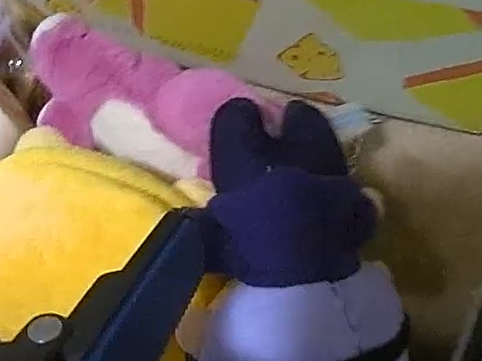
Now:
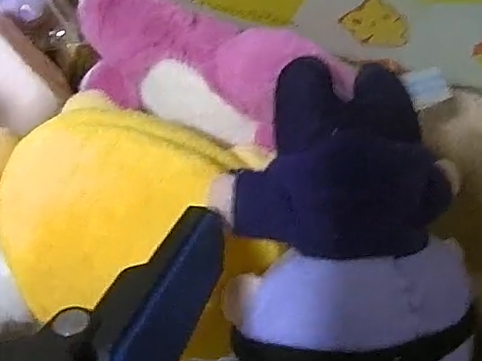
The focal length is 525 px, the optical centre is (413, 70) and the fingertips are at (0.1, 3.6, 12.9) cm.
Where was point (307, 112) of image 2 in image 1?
[241, 151]
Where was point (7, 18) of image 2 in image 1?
out of view
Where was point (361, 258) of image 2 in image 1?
[300, 285]
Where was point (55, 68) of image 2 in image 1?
[14, 98]
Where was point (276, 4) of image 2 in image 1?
[220, 41]
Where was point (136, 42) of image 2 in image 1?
[85, 82]
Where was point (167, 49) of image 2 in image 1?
[113, 90]
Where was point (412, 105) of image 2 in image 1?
[337, 140]
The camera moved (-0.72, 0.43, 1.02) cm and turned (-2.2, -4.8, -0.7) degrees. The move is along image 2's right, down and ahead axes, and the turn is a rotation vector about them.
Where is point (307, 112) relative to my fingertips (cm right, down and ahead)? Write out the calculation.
Same point in image 1: (241, 151)
Lens distortion: too large to triangulate
Estimated depth ≈ 11.4 cm
Right of the camera = (x - centre x) * depth / focal length = (307 - 413) * 11.4 / 525 = -2.3 cm
Down from the camera = (y - centre y) * depth / focal length = (112 - 70) * 11.4 / 525 = 0.9 cm
From the fingertips = (right, down, depth) - fingertips = (-2.3, 0.9, 11.4) - (0.1, 3.6, 12.9) = (-2.4, -2.7, -1.5) cm
Between the fingers? no
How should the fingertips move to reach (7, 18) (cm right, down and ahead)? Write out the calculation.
Same point in image 1: out of view, so can't triangulate
Estimated depth ≈ 20.3 cm
Right of the camera ≈ -20.2 cm
Down from the camera ≈ -2.6 cm
From the fingertips = (right, down, depth) - fingertips = (-20.2, -2.6, 20.3) - (0.1, 3.6, 12.9) = (-20.3, -6.2, 7.4) cm
Between the fingers? no
